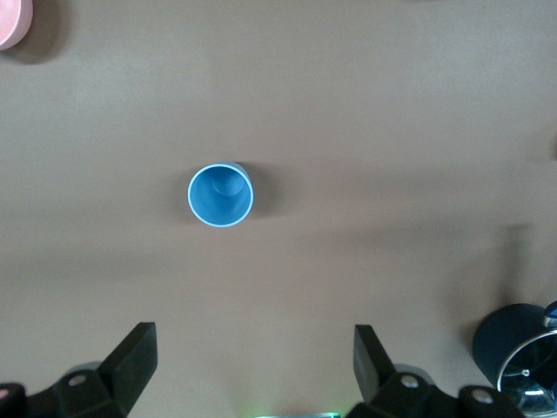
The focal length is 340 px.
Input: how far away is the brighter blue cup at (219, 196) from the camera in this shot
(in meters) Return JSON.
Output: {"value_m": 0.503}
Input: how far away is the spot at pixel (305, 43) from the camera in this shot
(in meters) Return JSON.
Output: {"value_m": 0.457}
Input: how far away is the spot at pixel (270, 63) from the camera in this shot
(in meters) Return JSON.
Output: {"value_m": 0.462}
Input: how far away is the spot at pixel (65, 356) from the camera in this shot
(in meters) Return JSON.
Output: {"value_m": 0.586}
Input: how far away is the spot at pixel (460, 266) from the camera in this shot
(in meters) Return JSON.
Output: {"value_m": 0.558}
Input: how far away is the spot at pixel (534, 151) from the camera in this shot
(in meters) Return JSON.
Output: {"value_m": 0.507}
